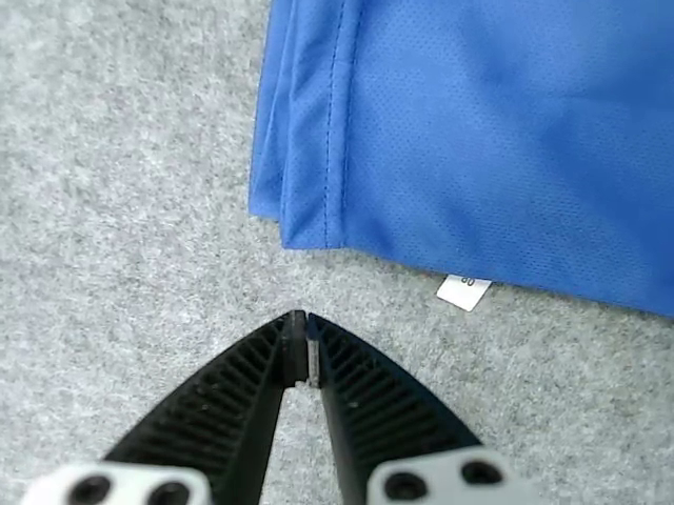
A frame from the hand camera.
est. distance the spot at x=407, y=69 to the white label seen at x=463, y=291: 7.3 cm.
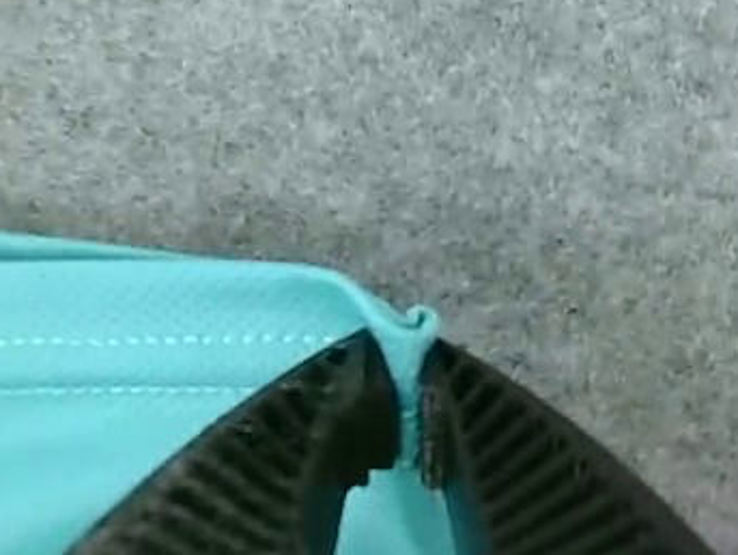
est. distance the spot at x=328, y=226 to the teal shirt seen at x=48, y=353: 4.5 cm.
